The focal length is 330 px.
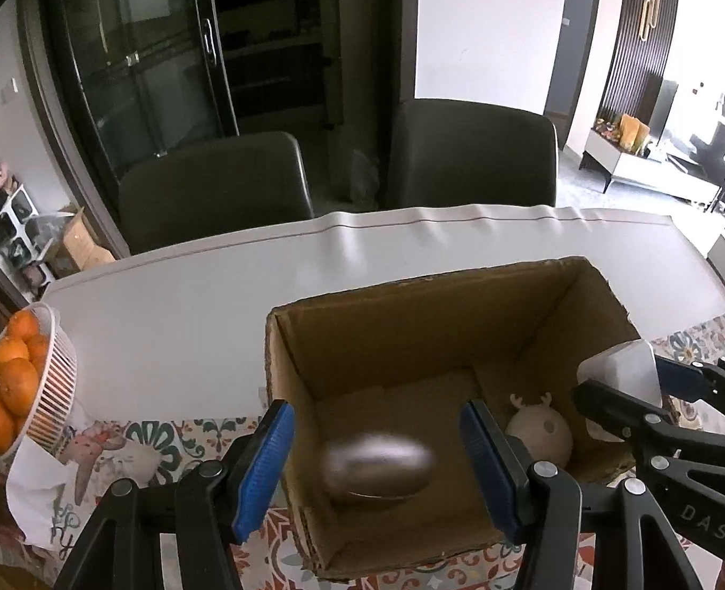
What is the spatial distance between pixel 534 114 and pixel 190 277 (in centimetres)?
75.0

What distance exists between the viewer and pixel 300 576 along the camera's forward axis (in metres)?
0.200

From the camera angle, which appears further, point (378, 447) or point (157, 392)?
point (157, 392)

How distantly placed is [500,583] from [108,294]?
25.54 inches

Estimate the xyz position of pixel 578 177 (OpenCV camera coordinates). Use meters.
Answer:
(1.706, -0.984, 2.083)

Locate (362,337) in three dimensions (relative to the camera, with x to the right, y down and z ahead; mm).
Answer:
(0, 29, 222)

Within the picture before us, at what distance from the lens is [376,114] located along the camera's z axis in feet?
4.373

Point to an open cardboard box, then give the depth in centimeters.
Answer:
(413, 328), 22.7 centimeters

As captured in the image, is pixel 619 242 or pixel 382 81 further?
pixel 382 81

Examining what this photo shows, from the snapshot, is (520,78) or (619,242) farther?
(520,78)

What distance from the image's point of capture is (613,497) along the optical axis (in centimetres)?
5.4

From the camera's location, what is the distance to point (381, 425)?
0.278m

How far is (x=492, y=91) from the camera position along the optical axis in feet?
3.543

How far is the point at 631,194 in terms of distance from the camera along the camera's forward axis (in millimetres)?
1972

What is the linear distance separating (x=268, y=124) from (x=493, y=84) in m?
2.174

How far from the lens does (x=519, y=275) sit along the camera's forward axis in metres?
0.205

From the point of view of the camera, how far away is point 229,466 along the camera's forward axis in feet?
0.246

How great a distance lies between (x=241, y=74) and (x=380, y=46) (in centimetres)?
196.2
